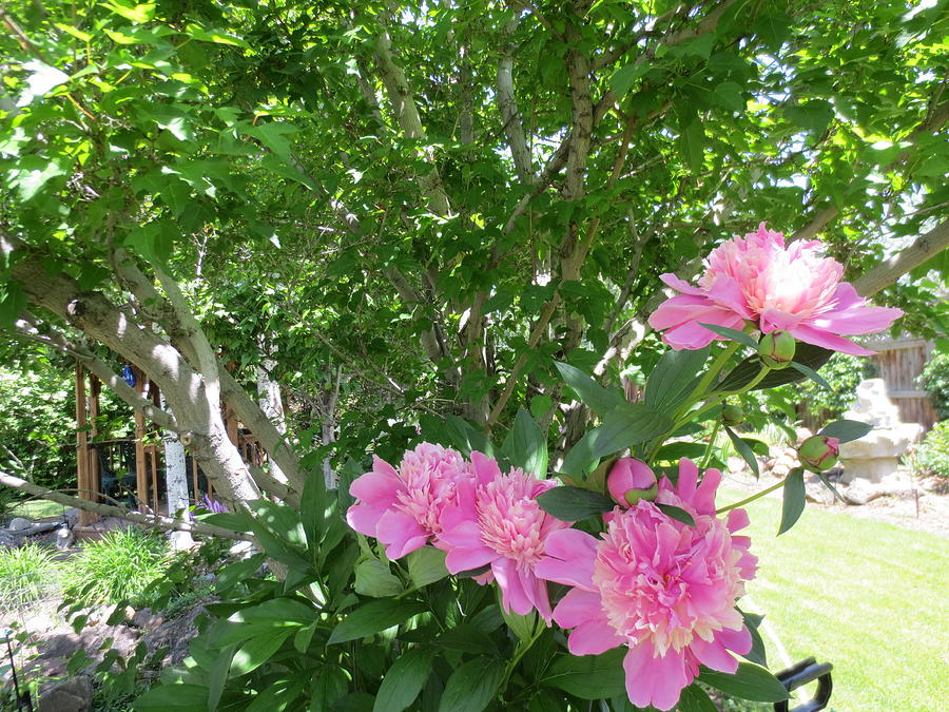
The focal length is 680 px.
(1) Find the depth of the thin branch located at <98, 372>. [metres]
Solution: Approximately 2.743 metres.
